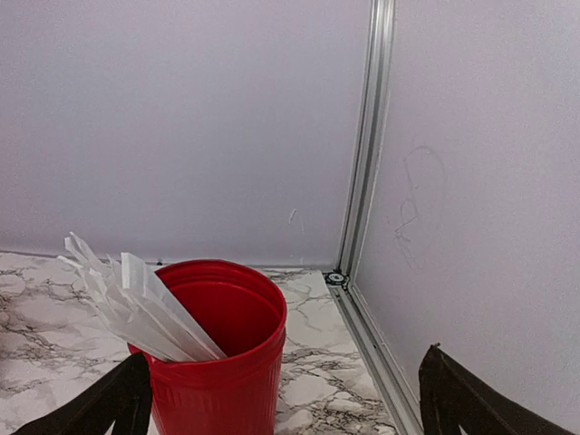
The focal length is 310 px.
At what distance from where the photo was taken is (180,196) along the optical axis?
502 millimetres

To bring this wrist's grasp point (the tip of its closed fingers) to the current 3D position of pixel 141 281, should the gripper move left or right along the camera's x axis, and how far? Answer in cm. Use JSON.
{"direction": "left", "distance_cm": 4.8}

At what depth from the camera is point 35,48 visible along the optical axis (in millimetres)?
368

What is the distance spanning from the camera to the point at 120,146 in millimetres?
458

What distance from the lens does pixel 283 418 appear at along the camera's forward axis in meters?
0.258

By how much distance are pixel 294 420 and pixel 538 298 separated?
0.796 ft

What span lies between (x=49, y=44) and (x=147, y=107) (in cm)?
22.8

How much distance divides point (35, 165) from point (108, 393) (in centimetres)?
56.3

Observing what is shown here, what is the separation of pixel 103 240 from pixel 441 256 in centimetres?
54.0

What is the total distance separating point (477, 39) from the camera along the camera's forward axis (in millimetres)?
247

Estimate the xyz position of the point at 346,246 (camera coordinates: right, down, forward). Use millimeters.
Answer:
(117, 57, 562)

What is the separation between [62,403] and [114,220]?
339 millimetres

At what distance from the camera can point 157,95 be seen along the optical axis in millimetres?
440

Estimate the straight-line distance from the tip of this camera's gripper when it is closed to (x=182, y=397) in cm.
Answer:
9.1

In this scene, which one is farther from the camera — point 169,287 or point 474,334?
point 474,334

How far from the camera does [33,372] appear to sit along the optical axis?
24.2 cm

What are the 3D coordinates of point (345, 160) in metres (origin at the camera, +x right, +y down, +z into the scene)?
(0.108, -0.092, 0.522)

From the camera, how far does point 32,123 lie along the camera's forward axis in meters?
0.413

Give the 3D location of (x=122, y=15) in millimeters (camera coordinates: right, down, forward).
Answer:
(-254, -316, 383)

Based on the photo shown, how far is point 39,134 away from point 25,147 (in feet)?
0.135

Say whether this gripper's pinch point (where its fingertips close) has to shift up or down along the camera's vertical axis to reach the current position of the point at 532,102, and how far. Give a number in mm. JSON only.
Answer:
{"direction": "up", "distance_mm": 145}

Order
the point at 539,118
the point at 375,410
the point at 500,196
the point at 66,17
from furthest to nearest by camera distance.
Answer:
1. the point at 66,17
2. the point at 375,410
3. the point at 500,196
4. the point at 539,118

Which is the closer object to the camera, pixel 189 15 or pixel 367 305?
pixel 189 15

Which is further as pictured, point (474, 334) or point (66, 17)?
point (66, 17)

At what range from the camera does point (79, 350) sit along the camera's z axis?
0.963 feet

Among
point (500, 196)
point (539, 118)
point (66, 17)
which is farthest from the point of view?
point (66, 17)

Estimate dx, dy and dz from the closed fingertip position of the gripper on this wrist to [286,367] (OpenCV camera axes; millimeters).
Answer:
(4, 120, 231)
